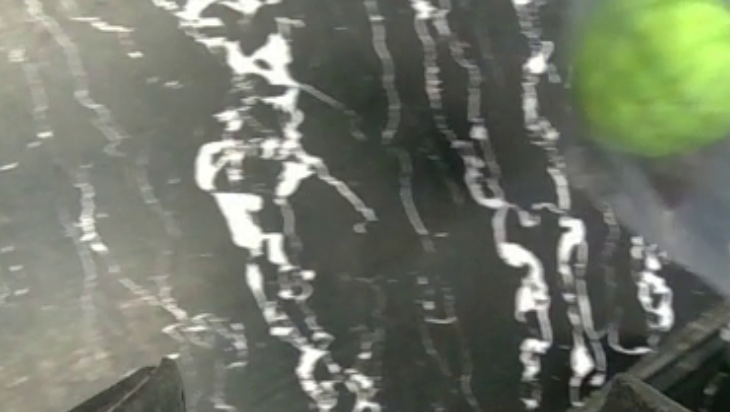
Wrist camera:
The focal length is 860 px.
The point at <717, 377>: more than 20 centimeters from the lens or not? yes
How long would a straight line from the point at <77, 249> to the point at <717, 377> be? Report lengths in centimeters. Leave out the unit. 42.5
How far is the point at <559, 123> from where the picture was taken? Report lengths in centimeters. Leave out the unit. 47.7
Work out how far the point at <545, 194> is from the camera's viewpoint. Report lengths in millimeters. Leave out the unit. 473
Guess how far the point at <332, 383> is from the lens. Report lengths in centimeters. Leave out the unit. 39.7
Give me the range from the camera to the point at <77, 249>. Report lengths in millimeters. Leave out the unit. 331
